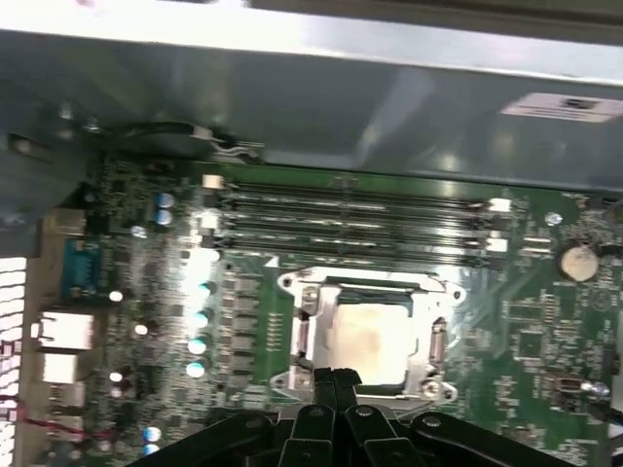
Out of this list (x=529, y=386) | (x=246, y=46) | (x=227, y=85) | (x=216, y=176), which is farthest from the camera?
(x=529, y=386)

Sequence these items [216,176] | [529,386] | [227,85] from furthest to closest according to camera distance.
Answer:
[529,386], [216,176], [227,85]

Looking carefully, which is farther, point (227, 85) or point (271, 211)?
point (271, 211)

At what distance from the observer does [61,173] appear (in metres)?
0.15

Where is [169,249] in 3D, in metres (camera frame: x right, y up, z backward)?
(-0.075, -0.006, -0.209)

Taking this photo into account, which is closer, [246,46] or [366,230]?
[246,46]

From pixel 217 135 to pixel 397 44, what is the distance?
126 mm

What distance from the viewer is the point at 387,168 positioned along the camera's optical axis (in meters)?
0.20

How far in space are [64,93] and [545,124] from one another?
152mm

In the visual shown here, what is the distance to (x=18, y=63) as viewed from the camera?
0.332 ft

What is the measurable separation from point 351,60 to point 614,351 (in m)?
0.24

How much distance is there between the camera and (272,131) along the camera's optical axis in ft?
0.53

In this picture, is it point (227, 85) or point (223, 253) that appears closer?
point (227, 85)

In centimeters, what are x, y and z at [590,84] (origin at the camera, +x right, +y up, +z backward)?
(4.8, 2.6, -6.5)

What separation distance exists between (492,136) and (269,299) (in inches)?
5.26

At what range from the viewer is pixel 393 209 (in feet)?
0.69

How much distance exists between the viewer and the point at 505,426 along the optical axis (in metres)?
0.22

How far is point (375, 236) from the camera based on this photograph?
0.21 meters

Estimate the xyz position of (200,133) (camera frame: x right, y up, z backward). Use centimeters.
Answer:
(-4.7, 4.4, -16.4)

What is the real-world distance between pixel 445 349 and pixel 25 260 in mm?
210

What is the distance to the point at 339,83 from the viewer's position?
0.339ft

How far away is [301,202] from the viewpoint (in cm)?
21.0

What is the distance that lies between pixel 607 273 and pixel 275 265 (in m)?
0.19
